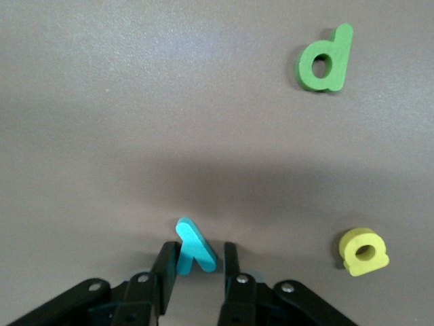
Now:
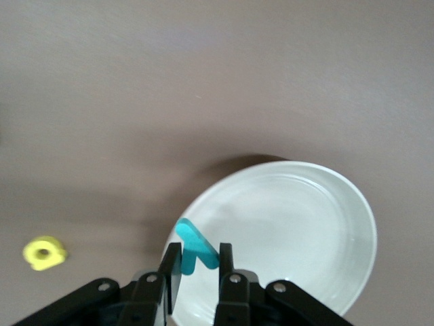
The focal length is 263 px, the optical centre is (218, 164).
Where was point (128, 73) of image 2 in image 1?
out of view
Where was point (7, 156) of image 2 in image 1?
[345, 112]
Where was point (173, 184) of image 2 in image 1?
out of view
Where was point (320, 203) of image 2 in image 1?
out of view
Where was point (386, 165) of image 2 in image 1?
out of view
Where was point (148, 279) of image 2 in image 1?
on the gripper
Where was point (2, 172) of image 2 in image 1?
[334, 134]
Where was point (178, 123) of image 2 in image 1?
out of view
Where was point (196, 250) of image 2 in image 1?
moved
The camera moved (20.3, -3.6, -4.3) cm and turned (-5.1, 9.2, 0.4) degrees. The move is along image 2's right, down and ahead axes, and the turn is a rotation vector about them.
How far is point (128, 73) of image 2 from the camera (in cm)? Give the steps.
Same point in image 1: out of view, so can't triangulate
Depth by eye: about 19.2 cm
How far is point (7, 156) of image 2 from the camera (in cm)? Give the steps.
Same point in image 1: (345, 112)
Lens distortion: small
Without the rotation = (345, 112) rotated by (5.1, -9.2, -0.4) degrees = (298, 90)
Parallax in x = 298 - 7 = 291 px
Pixels from centre = 298 - 218 = 80 px
Depth = (focal length * move right - pixels from centre * move ahead) / parallax = (263 * 20.3 - 80 * (-4.3)) / 291 = (5338.9 - (-344)) / 291 = 5682.9 / 291 = 19.5 cm
